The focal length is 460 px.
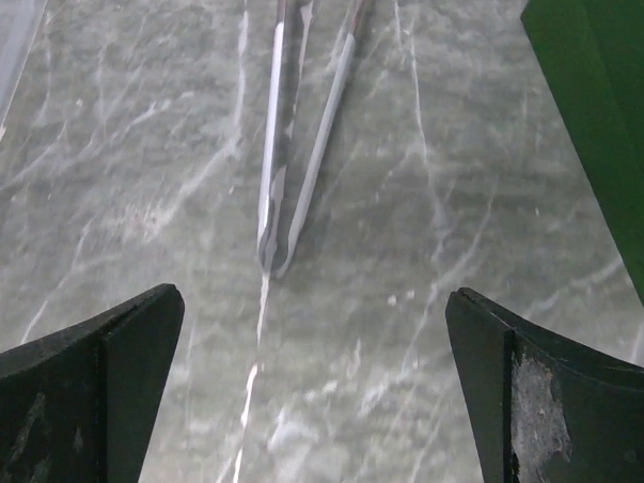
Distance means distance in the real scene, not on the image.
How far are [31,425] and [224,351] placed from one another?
6.78 inches

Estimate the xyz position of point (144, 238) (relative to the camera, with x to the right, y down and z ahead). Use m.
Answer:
(-0.101, -0.002, 0.265)

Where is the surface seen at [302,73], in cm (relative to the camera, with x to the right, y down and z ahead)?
(-1.2, -10.5, 28.9)

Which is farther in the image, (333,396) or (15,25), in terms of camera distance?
(15,25)

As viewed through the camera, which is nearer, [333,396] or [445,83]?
[333,396]

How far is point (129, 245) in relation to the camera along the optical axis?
0.869 feet

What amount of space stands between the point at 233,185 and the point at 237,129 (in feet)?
0.117

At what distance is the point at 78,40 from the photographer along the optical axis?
301mm

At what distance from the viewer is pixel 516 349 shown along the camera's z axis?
0.307ft

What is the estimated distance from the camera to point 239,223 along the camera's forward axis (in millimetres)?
265

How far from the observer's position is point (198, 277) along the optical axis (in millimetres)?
259

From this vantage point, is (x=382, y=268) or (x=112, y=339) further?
(x=382, y=268)

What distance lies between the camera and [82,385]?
0.094 meters

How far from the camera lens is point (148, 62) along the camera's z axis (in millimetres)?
295

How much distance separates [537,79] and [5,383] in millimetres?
303

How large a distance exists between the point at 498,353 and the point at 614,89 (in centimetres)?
18.5

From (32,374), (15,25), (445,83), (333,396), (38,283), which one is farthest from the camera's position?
(15,25)

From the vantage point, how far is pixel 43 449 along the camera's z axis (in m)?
0.082

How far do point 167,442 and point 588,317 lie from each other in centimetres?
23.1

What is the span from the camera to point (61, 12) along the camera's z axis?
12.08 inches

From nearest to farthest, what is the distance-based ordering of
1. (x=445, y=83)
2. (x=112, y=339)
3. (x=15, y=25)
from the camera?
(x=112, y=339)
(x=445, y=83)
(x=15, y=25)

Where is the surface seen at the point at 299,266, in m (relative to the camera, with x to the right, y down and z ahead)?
(-0.012, 0.014, 0.258)

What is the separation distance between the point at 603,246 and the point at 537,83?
0.348ft
